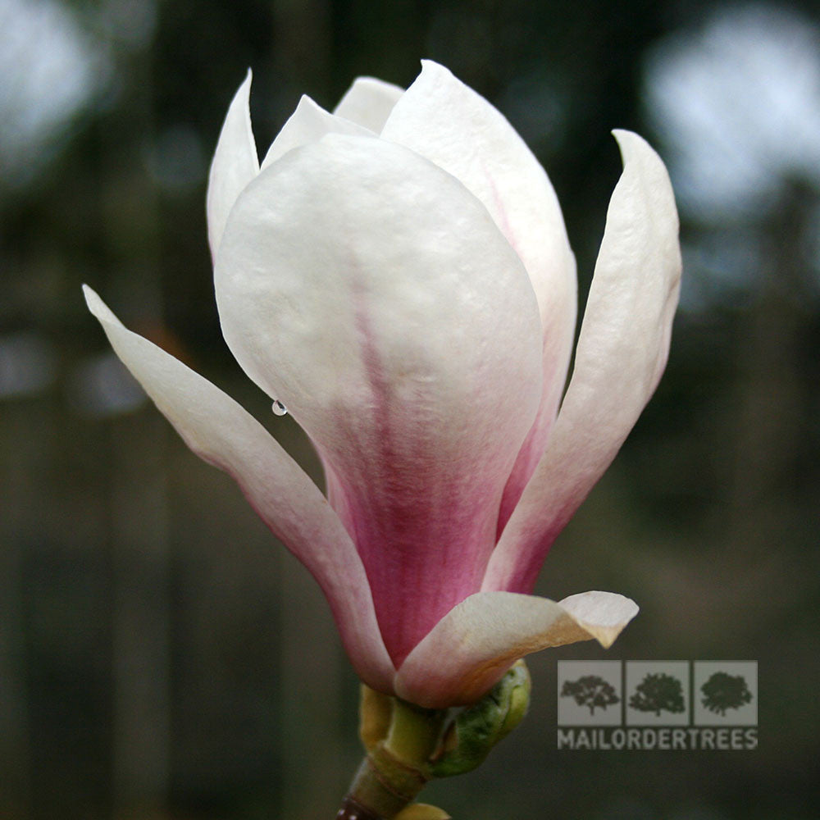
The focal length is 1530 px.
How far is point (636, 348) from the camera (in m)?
0.252
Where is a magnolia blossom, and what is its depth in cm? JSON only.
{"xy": [425, 367], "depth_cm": 24.1}
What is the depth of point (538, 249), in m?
0.274
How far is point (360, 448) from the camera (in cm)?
25.6
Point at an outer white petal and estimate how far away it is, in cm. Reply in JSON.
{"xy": [387, 356], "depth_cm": 24.1}
